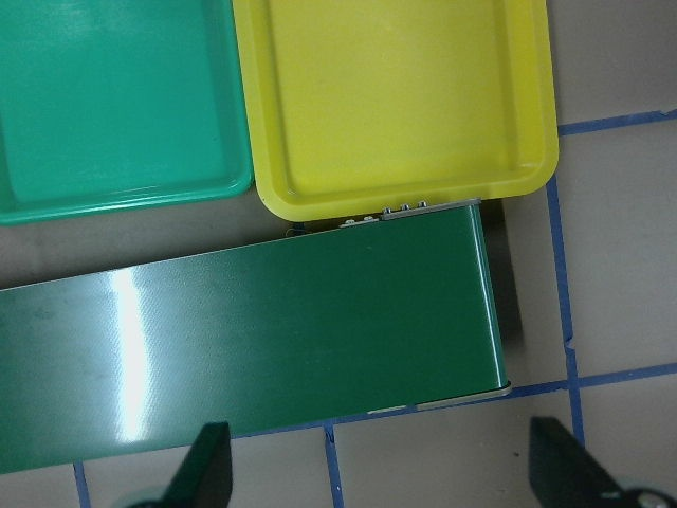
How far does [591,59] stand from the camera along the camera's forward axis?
0.449m

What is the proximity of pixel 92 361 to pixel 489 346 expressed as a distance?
321 millimetres

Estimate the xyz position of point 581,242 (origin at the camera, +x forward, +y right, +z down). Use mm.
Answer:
(462, 226, -11)

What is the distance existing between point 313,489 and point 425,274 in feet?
0.809

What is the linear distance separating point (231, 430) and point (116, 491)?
0.567ft

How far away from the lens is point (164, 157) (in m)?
0.452

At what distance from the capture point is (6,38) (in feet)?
1.452

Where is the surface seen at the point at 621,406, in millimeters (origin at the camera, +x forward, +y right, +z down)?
(474, 272, 148)

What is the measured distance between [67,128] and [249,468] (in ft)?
1.186

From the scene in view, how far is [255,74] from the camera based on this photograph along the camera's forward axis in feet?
1.385

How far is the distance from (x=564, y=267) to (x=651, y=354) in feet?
0.399

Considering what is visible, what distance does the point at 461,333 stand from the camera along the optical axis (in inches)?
15.60

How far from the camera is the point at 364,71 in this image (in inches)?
17.67

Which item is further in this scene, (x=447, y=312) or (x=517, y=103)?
(x=517, y=103)

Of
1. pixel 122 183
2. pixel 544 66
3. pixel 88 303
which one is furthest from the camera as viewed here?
pixel 122 183

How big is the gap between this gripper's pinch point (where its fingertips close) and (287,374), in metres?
0.247

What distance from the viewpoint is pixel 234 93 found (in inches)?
17.11

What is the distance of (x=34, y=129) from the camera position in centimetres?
44.9

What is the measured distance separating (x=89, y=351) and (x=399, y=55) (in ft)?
1.209

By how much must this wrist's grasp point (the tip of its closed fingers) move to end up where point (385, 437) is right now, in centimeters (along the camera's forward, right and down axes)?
(31.4, 3.1, 11.9)

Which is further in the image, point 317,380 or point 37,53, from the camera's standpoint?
point 37,53

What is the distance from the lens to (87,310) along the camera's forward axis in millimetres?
395

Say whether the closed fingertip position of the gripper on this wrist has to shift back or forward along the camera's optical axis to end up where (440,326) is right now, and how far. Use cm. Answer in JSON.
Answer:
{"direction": "forward", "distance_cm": 23.6}

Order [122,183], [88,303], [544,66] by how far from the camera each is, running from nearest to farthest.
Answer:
1. [88,303]
2. [544,66]
3. [122,183]

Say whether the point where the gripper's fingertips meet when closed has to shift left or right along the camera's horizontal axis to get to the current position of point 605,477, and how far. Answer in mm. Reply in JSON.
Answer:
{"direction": "right", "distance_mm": 49}

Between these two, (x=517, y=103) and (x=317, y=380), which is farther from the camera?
(x=517, y=103)

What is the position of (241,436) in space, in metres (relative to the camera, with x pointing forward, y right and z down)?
(0.471, -0.095, 0.175)
